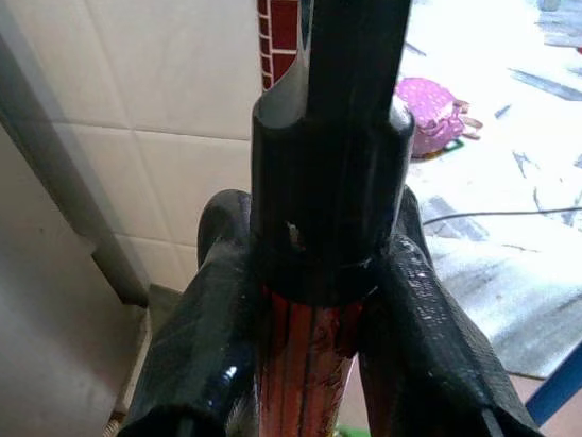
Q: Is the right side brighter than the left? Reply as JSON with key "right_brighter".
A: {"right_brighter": true}
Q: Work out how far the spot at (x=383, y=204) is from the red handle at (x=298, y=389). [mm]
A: 49
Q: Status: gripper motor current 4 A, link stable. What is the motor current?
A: 4 A
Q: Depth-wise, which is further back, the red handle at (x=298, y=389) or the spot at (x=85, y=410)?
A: spot at (x=85, y=410)
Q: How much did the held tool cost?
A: I can't tell the tool's price from a photo.
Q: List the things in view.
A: Black gripper fingers, red-and-black tool, wall tiles, pink dotted item, cable, floor covering
